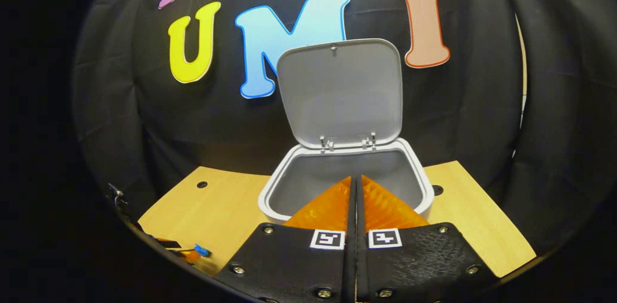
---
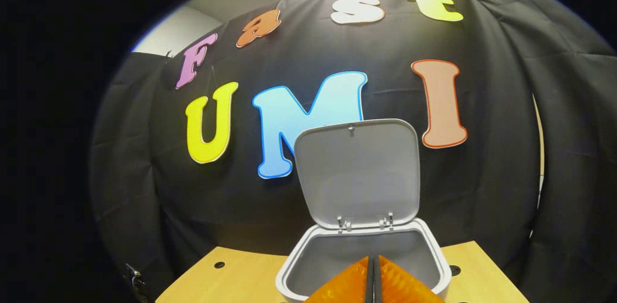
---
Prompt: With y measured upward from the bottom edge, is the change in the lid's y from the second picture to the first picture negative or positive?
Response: positive

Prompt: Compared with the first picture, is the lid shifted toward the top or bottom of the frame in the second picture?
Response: bottom

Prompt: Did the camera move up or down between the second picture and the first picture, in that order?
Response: down

